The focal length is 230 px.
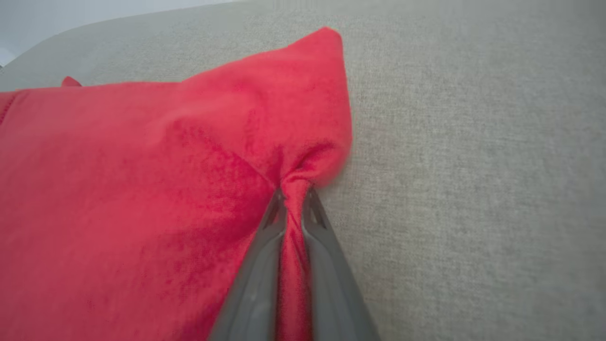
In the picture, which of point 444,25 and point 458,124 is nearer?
point 458,124

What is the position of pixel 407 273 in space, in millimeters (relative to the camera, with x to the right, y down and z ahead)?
(39, 32, 87)

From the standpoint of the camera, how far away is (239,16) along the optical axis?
0.789 ft

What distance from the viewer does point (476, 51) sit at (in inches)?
5.68

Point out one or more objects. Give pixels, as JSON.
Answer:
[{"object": "red cloth", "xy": [142, 189]}]

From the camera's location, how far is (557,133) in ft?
0.34

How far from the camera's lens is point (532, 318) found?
0.07 meters

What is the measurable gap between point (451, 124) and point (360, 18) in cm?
14.2

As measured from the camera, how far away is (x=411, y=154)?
111 mm

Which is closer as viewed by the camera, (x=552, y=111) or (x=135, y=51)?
(x=552, y=111)

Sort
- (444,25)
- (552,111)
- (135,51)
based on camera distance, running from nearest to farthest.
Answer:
(552,111) < (444,25) < (135,51)

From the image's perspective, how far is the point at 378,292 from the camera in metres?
0.09

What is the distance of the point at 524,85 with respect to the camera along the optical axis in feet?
0.40

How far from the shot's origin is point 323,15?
0.21m

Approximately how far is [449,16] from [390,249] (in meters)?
0.20

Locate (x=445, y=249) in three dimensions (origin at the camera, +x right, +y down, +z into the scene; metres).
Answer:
(0.055, 0.024, 0.089)

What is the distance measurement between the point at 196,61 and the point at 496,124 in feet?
0.69

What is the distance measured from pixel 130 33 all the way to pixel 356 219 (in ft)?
1.11
